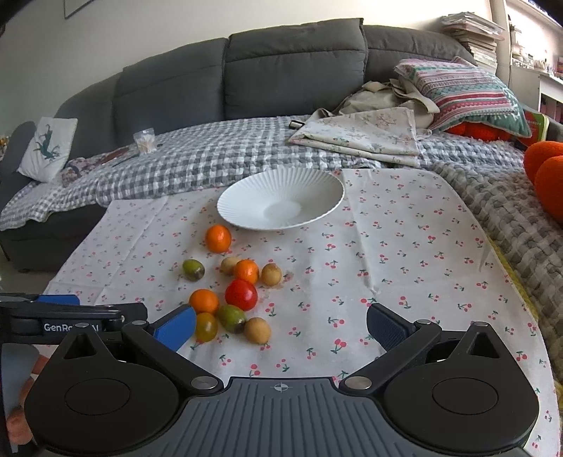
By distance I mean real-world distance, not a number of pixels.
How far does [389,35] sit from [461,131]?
583 mm

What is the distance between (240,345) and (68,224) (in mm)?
780

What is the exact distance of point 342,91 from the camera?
2.791 feet

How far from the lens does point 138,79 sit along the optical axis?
95.0cm

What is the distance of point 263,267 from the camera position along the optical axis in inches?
12.97

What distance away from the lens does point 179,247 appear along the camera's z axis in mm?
422

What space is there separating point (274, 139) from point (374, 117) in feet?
0.93

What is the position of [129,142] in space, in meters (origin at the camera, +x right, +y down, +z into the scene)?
(-0.733, -0.482, 1.040)

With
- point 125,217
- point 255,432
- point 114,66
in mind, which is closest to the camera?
point 255,432

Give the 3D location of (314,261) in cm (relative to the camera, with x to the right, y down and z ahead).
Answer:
(4.3, 2.4, 34.8)

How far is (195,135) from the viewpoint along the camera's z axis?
32.77 inches

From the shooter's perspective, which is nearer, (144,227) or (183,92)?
(144,227)

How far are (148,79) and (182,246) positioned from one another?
3.432 feet

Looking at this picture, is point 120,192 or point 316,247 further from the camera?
point 120,192

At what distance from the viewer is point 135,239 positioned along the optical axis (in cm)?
46.0

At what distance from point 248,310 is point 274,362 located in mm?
77

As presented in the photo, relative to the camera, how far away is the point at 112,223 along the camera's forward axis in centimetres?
53.3

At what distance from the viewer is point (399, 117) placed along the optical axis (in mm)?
586

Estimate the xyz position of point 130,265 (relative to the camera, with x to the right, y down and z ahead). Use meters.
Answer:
(-0.261, 0.038, 0.399)

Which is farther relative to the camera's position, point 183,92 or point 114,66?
point 114,66

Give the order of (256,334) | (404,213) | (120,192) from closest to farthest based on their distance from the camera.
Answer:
1. (256,334)
2. (404,213)
3. (120,192)

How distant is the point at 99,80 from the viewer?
1.04 m

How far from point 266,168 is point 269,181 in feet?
0.20
